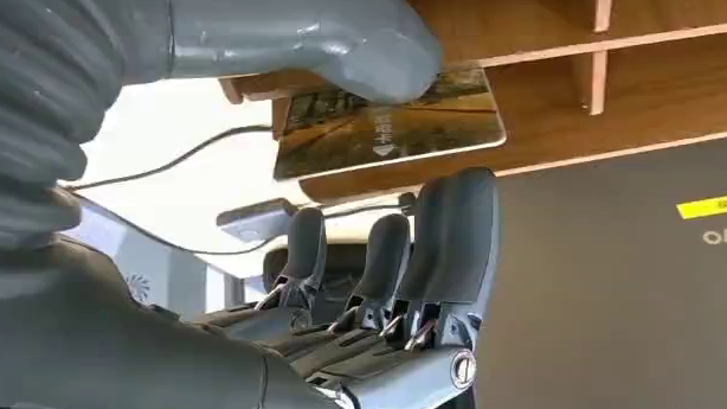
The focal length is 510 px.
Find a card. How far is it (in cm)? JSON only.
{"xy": [401, 120], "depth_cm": 13.0}
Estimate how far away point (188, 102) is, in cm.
32.9
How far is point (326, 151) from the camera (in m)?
0.126
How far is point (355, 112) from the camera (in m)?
0.136
